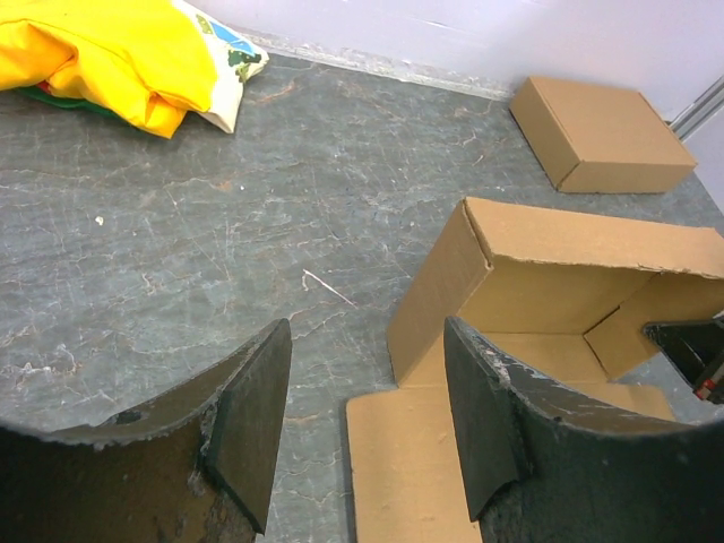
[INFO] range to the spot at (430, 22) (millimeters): 630
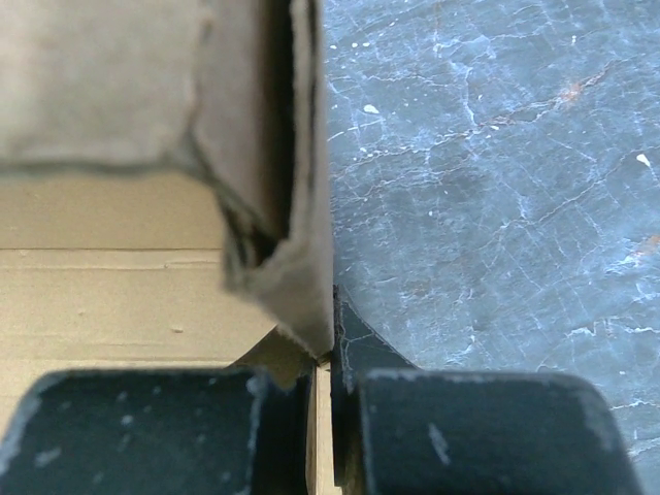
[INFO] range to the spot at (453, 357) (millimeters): 215
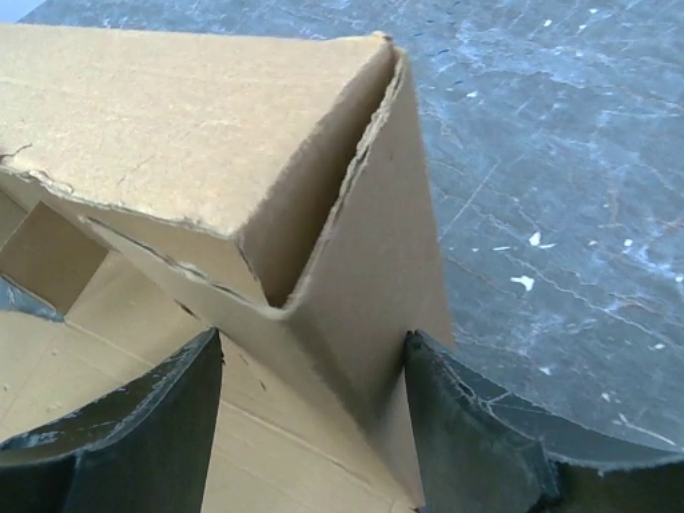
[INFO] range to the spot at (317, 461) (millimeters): 250
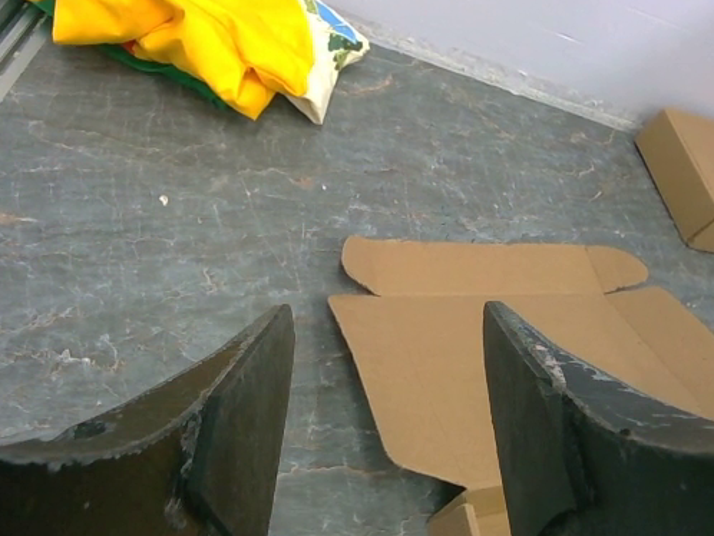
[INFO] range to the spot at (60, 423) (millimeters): 356
